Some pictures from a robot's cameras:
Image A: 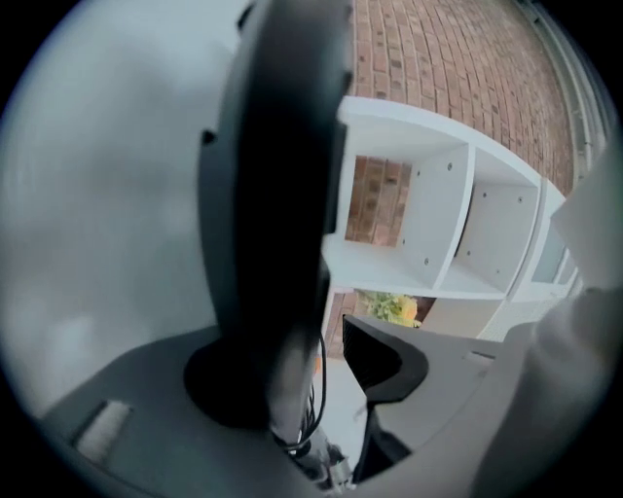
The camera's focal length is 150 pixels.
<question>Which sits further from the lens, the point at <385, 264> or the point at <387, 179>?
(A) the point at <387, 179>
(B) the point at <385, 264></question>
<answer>A</answer>
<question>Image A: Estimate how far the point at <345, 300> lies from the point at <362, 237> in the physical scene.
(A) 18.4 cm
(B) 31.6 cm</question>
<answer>B</answer>
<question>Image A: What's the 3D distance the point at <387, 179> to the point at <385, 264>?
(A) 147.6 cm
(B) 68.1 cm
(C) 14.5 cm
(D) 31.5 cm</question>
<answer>D</answer>
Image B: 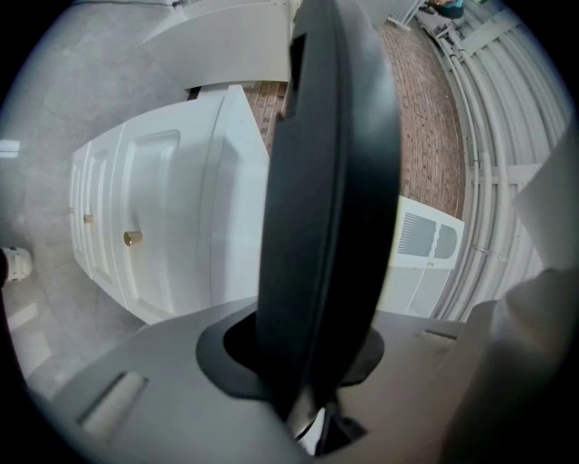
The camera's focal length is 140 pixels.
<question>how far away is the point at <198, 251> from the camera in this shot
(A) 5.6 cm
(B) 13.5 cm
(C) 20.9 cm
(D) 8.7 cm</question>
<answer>B</answer>
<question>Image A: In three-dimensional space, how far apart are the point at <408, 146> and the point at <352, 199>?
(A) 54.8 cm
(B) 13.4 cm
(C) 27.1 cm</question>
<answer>C</answer>
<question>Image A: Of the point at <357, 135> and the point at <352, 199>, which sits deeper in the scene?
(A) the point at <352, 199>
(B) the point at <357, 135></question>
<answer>A</answer>
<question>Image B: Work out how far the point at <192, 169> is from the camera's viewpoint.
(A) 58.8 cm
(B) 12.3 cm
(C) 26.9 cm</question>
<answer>B</answer>
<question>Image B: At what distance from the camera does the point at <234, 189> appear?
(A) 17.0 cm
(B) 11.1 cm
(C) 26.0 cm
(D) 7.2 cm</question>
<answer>A</answer>
